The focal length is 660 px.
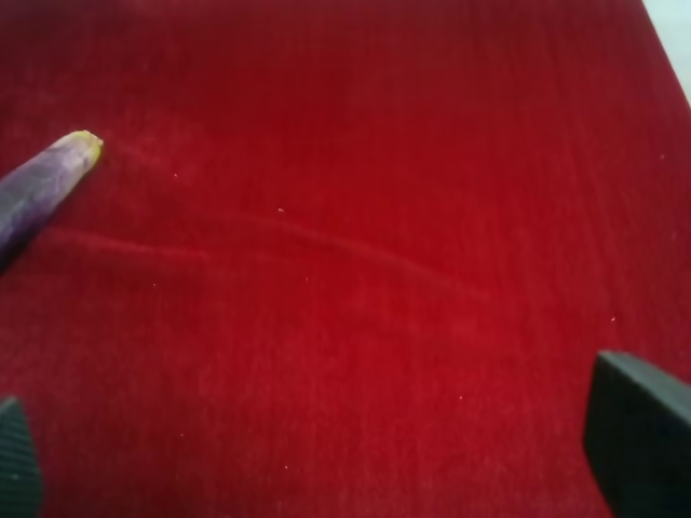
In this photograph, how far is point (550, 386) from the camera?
0.43 metres

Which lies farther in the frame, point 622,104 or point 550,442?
point 622,104

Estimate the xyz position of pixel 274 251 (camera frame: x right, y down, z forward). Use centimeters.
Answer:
(-5.7, -1.5, 48.5)

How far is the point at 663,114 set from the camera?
1.915 ft

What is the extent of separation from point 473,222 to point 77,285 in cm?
29.0

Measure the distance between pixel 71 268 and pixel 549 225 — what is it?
1.154ft

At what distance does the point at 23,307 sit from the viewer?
453 mm

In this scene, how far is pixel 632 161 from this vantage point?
55.0cm

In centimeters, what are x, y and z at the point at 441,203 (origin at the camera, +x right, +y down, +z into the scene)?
(6.9, -5.4, 51.7)

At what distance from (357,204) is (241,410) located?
7.35 inches

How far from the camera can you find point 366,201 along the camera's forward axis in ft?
1.69

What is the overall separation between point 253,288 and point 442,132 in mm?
218

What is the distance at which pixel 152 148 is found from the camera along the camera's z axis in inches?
21.30

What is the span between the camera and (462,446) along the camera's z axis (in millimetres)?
401

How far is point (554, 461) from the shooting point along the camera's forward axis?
398 millimetres

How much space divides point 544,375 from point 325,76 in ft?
1.09

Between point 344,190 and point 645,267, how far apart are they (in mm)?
230

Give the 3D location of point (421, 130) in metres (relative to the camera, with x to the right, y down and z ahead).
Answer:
(0.058, -0.121, 0.563)

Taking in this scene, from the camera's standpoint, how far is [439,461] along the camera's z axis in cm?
39.5

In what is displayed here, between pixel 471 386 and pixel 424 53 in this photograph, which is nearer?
pixel 471 386
